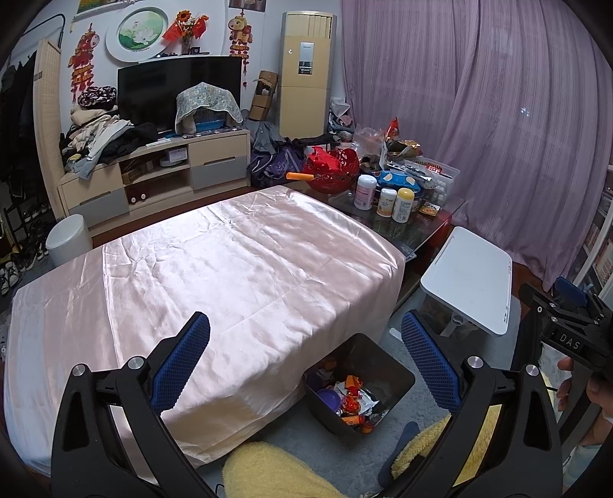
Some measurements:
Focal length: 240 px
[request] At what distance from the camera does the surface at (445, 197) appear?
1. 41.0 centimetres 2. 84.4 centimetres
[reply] 2
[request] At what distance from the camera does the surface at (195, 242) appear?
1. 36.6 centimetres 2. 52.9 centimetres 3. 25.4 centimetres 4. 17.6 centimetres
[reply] 2
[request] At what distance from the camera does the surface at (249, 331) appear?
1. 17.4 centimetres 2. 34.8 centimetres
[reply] 2
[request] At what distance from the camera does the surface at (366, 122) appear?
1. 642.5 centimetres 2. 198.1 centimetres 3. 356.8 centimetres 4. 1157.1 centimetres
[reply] 2
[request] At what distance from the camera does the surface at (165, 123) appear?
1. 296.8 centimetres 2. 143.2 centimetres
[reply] 2
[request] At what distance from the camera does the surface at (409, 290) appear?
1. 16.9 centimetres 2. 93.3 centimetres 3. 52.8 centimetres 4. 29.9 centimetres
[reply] 2
